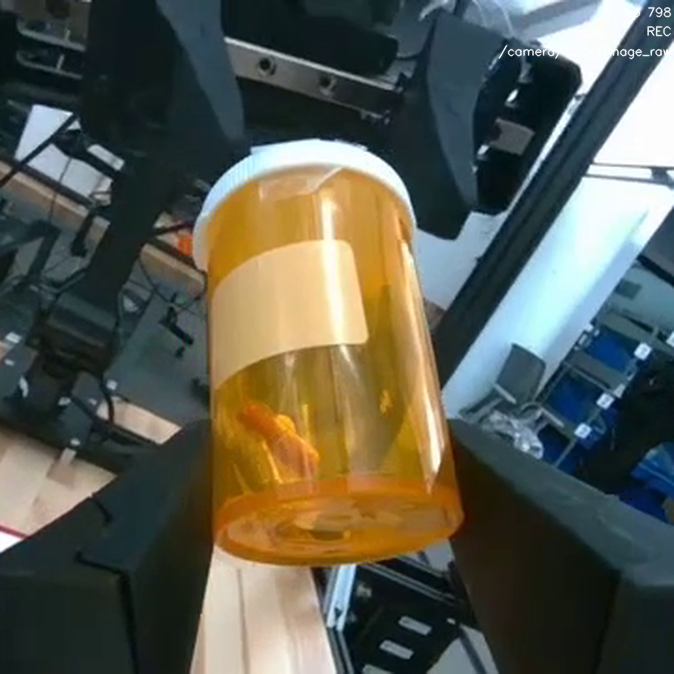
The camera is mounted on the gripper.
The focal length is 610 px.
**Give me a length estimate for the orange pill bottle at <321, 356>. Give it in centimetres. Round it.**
8

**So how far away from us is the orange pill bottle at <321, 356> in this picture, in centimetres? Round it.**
9

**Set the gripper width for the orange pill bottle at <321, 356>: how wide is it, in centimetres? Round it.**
4

